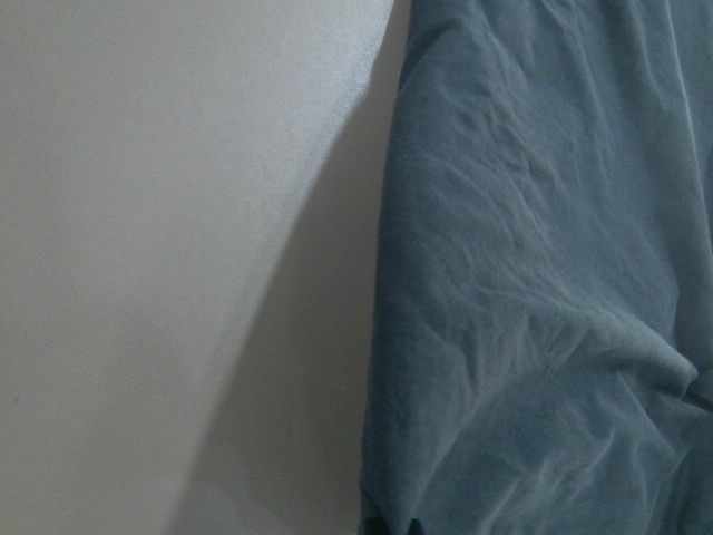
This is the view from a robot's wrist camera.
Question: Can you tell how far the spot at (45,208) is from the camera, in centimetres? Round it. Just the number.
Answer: 16

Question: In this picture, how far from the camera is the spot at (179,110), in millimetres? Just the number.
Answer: 183

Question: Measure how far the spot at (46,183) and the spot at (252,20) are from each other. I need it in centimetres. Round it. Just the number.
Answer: 10

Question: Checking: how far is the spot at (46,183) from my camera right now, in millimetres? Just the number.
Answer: 159

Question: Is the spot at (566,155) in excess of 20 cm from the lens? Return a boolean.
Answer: true

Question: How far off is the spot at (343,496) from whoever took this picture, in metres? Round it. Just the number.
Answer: 0.20

